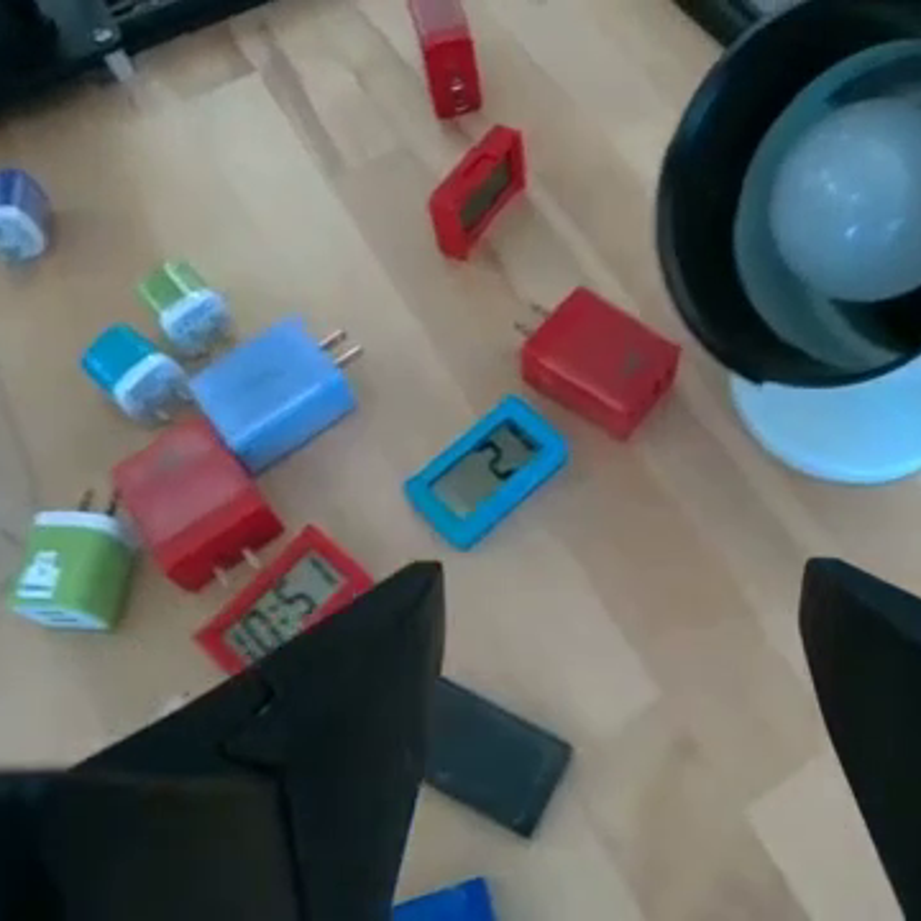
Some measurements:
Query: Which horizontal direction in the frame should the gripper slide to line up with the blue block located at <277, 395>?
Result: left
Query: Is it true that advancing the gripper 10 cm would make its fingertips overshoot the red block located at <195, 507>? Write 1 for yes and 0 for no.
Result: 0
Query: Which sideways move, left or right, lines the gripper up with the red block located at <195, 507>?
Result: left
